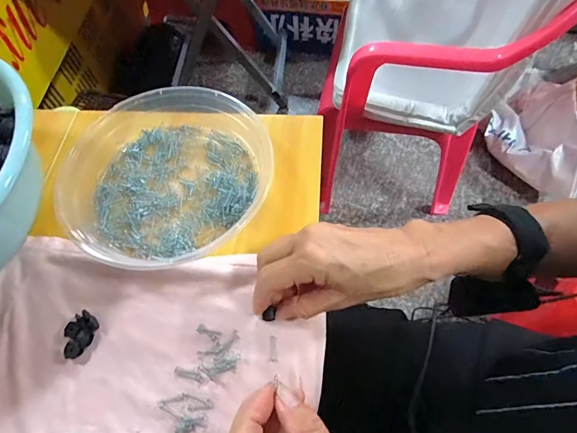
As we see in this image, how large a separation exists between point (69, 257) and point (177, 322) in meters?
0.126

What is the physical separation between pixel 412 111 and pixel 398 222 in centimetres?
34.9

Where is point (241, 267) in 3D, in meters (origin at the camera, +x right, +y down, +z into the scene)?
(-0.043, 0.046, 0.339)

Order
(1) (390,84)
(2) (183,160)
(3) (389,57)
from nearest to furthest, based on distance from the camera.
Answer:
1. (2) (183,160)
2. (3) (389,57)
3. (1) (390,84)

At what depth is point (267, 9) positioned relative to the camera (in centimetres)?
112.7

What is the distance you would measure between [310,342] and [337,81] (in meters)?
0.521

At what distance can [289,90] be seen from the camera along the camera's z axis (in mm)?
1211

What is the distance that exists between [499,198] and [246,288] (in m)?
0.855

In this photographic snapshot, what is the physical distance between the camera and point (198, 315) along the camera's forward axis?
12.77 inches

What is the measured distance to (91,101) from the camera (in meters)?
0.760

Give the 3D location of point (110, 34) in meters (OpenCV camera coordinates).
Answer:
(-0.509, -0.521, 1.061)

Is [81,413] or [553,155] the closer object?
[81,413]

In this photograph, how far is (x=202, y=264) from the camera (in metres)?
0.337

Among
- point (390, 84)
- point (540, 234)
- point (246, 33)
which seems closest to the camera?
point (540, 234)

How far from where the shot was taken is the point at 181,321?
0.322 metres

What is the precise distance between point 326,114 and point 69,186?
0.523 meters

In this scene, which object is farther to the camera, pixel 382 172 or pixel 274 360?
pixel 382 172

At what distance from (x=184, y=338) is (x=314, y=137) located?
0.801 ft

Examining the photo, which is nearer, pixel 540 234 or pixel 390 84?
pixel 540 234

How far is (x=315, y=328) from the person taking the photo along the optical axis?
315 mm

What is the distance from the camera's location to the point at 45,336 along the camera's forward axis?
1.052ft

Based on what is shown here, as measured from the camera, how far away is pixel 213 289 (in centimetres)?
33.4

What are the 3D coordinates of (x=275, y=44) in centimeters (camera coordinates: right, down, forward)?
(-4.2, -55.6, 120.1)
